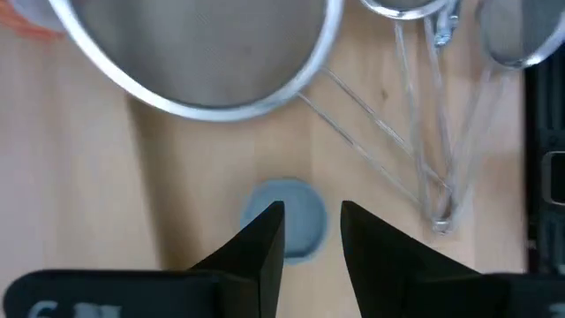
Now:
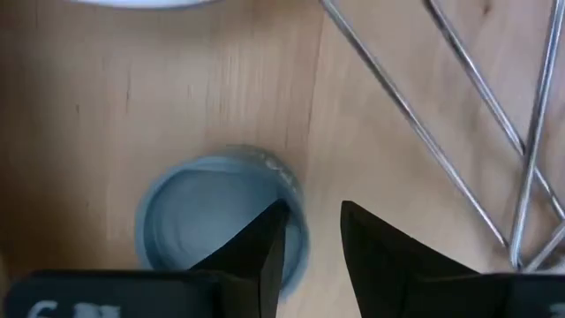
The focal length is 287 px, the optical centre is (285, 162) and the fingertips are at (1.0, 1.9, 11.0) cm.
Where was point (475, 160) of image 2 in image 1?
[395, 165]
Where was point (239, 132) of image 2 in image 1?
[276, 171]
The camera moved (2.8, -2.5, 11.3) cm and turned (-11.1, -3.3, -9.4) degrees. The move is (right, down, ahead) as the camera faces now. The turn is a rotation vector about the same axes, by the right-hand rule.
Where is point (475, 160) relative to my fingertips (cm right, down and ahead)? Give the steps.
Match in image 1: (395, 165)
Lens distortion: small
Without the rotation = (395, 165) rotated by (11.1, 3.3, 9.4) degrees = (418, 129)
Parallax in x = 418 - 475 = -57 px
Pixels from centre = 418 - 285 = 133 px
Depth = (focal length * move right - pixels from centre * move ahead) / parallax = (287 * 2.8 - 133 * 11.3) / (-57) = (803.6 - 1502.9) / (-57) = -699.3 / (-57) = 12.3 cm
Right of the camera = (x - centre x) * depth / focal length = (475 - 285) * 12.3 / 287 = 8.1 cm
Down from the camera = (y - centre y) * depth / focal length = (160 - 162) * 12.3 / 287 = -0.1 cm
Offset = (right, down, depth) - fingertips = (8.1, -0.1, 12.3) - (1.0, 1.9, 11.0) = (7.1, -2.0, 1.3) cm
Between the fingers? no
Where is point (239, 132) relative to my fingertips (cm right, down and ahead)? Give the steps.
Match in image 1: (276, 171)
Lens distortion: small
Without the rotation = (276, 171) rotated by (11.1, 3.3, 9.4) degrees = (296, 115)
Parallax in x = 296 - 239 = 57 px
Pixels from centre = 296 - 285 = 11 px
Depth = (focal length * move right - pixels from centre * move ahead) / parallax = (287 * 2.8 - 11 * 11.3) / 57 = (803.6 - 124.3) / 57 = 679.3 / 57 = 11.9 cm
Right of the camera = (x - centre x) * depth / focal length = (239 - 285) * 11.9 / 287 = -1.9 cm
Down from the camera = (y - centre y) * depth / focal length = (132 - 162) * 11.9 / 287 = -1.2 cm
Offset = (right, down, depth) - fingertips = (-1.9, -1.2, 11.9) - (1.0, 1.9, 11.0) = (-2.9, -3.1, 0.9) cm
Between the fingers? no
